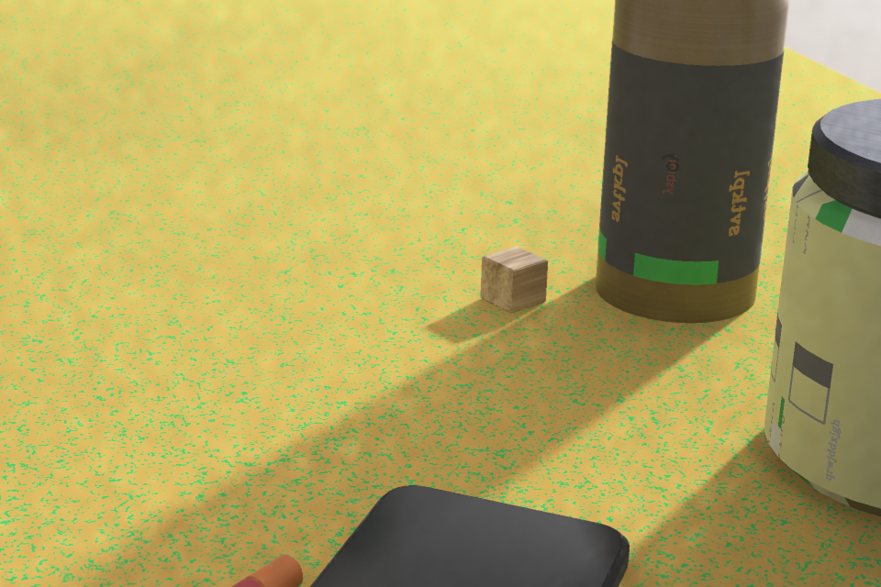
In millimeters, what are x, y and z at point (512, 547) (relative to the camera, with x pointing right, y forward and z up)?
(19, 407, -66)

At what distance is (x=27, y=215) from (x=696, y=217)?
27.6 centimetres

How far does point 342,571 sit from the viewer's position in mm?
395

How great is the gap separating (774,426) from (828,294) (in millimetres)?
53

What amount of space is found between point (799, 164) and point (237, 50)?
33.3cm

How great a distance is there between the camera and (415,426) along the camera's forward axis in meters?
0.48

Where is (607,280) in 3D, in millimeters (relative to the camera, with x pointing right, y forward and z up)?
(61, 572, 5)

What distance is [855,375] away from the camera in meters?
0.42

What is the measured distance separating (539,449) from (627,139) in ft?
0.42

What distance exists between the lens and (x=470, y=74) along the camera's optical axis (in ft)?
2.80

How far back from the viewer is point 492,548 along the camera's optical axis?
1.333 ft

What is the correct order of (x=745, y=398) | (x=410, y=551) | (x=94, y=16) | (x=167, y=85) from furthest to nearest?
1. (x=94, y=16)
2. (x=167, y=85)
3. (x=745, y=398)
4. (x=410, y=551)

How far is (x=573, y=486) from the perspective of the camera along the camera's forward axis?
452mm

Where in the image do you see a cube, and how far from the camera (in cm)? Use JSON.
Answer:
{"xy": [514, 279], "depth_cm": 55.8}

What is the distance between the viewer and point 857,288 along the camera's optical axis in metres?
0.42

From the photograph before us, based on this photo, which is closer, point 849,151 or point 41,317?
point 849,151

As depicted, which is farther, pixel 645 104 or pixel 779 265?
pixel 779 265

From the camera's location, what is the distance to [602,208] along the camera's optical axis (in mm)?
570
